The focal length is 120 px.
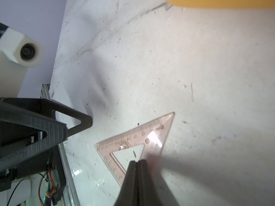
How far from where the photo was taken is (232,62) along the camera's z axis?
0.06 meters

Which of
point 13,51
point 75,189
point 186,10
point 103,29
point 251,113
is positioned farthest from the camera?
point 75,189

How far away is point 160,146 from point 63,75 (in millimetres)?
305

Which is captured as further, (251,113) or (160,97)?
(160,97)

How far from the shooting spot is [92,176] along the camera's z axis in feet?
0.53

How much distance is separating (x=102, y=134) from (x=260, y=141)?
14.3 cm

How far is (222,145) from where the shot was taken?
0.07 m

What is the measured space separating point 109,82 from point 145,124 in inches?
2.86

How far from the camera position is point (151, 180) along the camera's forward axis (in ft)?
0.24

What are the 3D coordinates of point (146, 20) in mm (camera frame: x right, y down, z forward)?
(9, -74, 110)

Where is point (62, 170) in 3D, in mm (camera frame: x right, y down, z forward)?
(-158, 133, 245)

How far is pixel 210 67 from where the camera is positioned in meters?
0.07

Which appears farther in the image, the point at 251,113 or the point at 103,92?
the point at 103,92

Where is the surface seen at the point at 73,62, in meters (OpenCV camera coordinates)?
(-0.138, -0.082, 0.247)

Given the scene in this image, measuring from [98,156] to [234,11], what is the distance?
179 mm

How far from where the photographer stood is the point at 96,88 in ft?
0.55

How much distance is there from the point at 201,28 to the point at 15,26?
532 mm

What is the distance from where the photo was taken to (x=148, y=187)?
66mm

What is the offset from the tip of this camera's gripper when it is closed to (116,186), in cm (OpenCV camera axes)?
(-2.3, 3.5, 3.1)

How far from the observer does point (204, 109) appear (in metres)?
0.07

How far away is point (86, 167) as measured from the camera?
17.6cm

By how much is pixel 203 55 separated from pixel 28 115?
0.494ft

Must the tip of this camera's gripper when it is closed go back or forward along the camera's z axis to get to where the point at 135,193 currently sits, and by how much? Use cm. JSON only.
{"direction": "back", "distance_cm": 3.0}

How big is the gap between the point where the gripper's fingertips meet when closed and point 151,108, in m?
0.05

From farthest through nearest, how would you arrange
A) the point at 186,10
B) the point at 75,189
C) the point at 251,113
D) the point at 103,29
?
the point at 75,189
the point at 103,29
the point at 186,10
the point at 251,113

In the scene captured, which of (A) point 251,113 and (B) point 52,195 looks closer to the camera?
(A) point 251,113

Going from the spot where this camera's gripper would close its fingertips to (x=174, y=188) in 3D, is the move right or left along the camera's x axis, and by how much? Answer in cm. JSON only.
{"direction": "right", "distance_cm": 2.7}
